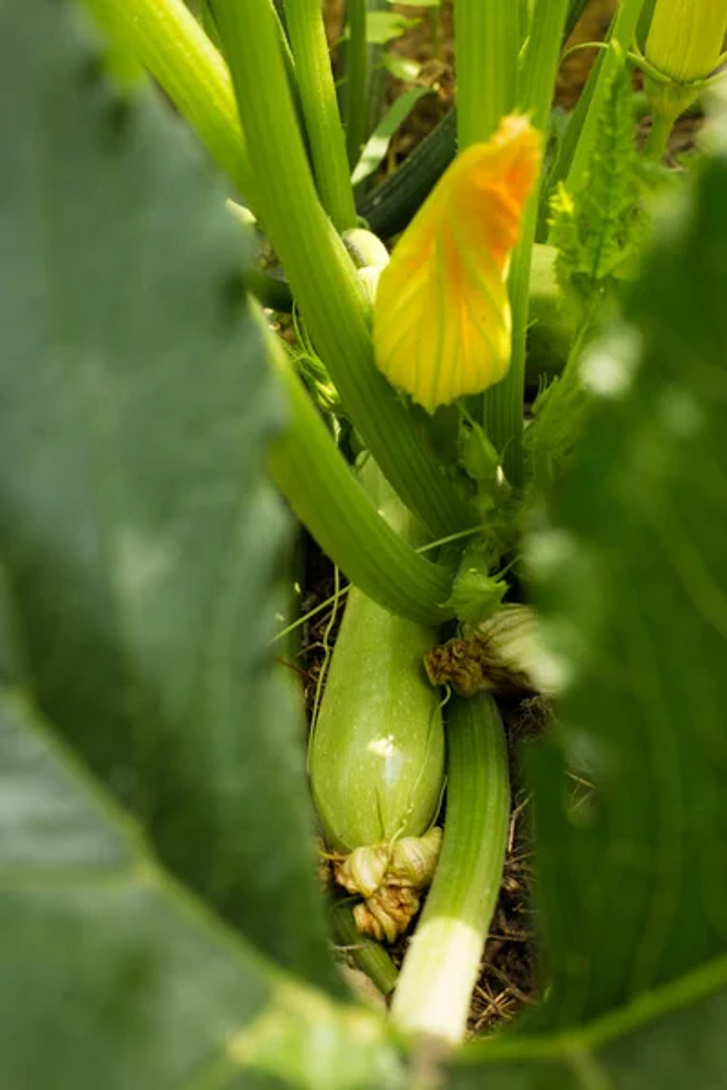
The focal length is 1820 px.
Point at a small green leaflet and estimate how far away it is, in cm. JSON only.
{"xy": [386, 133], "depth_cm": 94.0}
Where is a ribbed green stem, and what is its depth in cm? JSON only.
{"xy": [460, 880], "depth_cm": 65.9}
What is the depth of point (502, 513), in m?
0.696
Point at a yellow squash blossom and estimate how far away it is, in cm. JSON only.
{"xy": [458, 273], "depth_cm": 58.5}
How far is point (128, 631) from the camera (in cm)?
42.8
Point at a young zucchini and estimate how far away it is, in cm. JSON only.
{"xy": [378, 756], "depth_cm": 71.0}
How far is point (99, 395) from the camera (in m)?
0.426
